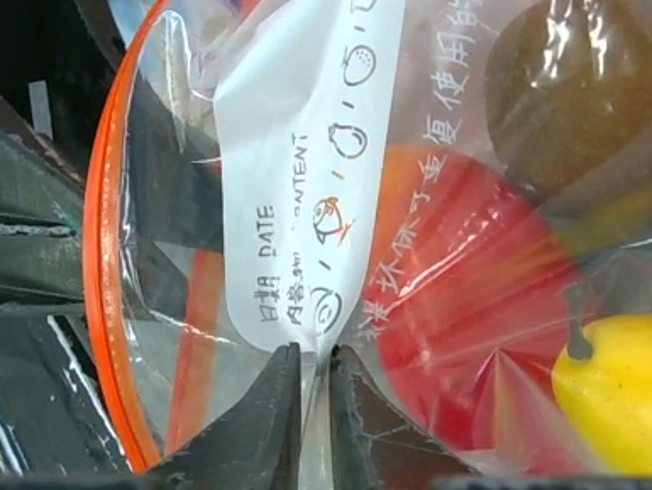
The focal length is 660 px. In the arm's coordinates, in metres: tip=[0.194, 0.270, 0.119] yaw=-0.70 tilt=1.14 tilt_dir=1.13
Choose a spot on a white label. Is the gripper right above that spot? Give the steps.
White label: at (300, 107)
Going straight down, the gripper lands at: (313, 353)
Gap right in the picture ≈ 0.002 m
Gap up in the picture ≈ 0.055 m
Picture right, in the arm's axes = (cos(yaw), sin(yaw)) = (cos(-0.70), sin(-0.70)) = (0.765, -0.644)
Picture up, in the arm's axes = (-sin(yaw), cos(yaw)) = (0.644, 0.765)
Move = gap right × picture right + gap up × picture up = 0.002 × (0.765, -0.644) + 0.055 × (0.644, 0.765) = (0.037, 0.041) m
Goal = tip + move = (0.194, 0.270) + (0.037, 0.041) = (0.231, 0.311) m
Distance to move = √(0.037² + 0.041²) = 0.055 m
Lined up (within 0.02 m)? 0.055 ≥ 0.02, so no
